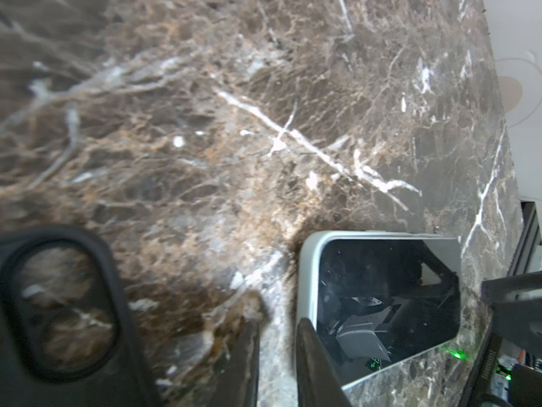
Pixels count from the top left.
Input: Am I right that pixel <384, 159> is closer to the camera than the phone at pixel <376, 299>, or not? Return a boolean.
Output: False
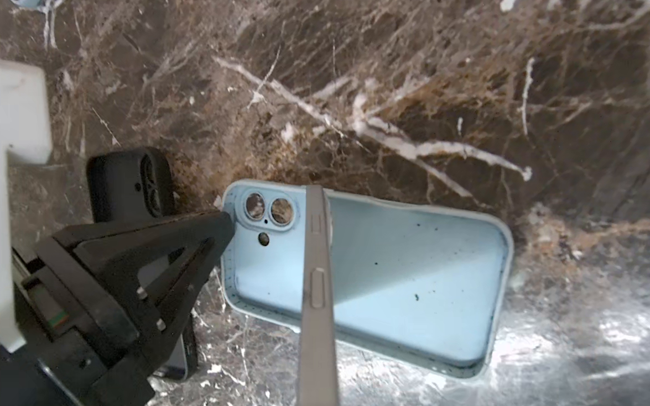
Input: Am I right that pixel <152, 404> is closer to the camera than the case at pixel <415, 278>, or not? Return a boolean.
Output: False
